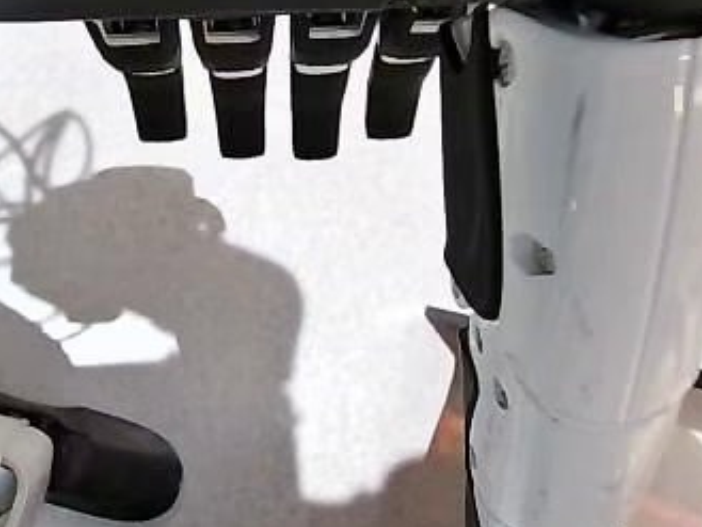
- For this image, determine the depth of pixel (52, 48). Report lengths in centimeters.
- About 50cm from the camera.
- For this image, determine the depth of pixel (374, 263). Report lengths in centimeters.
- About 59cm from the camera.
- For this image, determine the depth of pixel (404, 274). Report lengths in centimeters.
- About 60cm from the camera.
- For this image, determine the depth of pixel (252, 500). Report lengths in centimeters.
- About 52cm from the camera.
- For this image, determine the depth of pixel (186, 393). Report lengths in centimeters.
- About 51cm from the camera.
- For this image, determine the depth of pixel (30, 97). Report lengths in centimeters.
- About 49cm from the camera.
